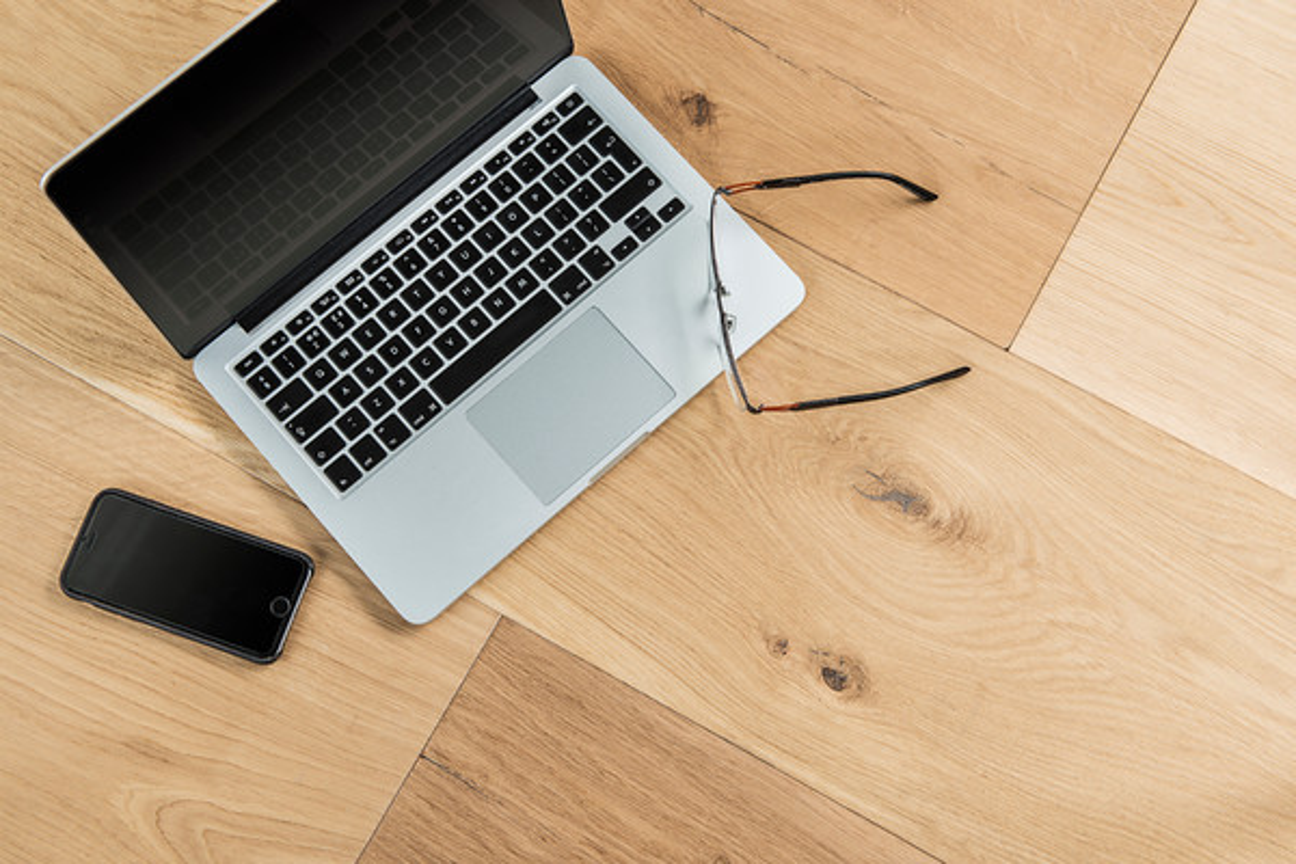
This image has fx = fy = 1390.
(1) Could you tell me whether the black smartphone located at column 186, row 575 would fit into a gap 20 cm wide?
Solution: Yes.
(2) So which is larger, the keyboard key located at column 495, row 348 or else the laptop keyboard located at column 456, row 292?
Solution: The laptop keyboard.
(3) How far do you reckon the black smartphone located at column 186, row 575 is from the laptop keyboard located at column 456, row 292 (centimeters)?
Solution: 24.1 cm.
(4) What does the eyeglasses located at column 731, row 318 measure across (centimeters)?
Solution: 14.0 cm.
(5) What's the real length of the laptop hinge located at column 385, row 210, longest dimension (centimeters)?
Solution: 23.0 cm.
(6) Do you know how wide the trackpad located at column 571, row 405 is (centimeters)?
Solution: 10.4 cm.
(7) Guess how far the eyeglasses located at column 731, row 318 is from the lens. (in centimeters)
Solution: 84.5 cm.
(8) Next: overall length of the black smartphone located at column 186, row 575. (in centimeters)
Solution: 14.2 cm.
